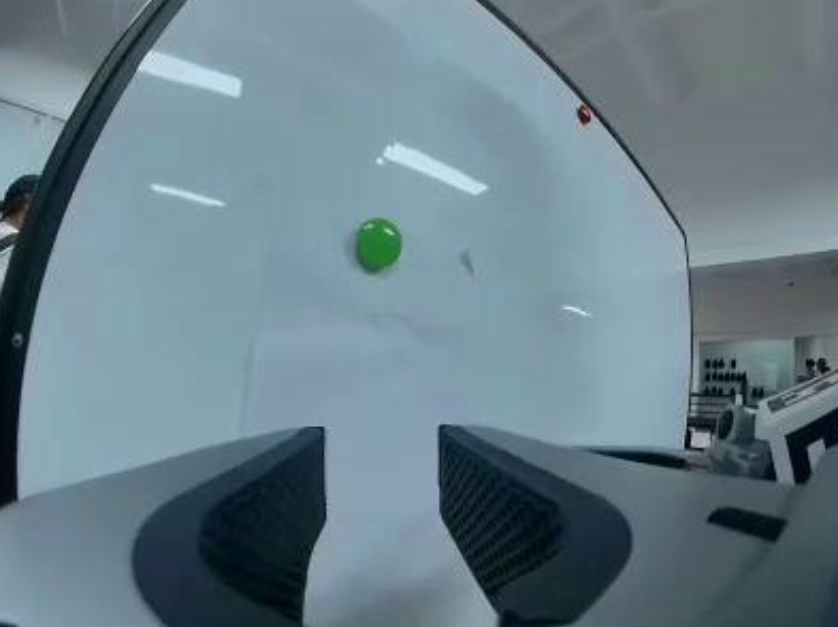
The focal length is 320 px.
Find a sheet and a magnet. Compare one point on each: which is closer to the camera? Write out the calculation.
Sheet: at (357, 376), depth ≈ 19.2 cm
Magnet: at (380, 244), depth ≈ 21.4 cm
Compare the depths: 19.2 < 21.4
Closer: sheet
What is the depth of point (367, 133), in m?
0.22
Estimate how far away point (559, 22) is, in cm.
73.6
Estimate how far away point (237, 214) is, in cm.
16.7
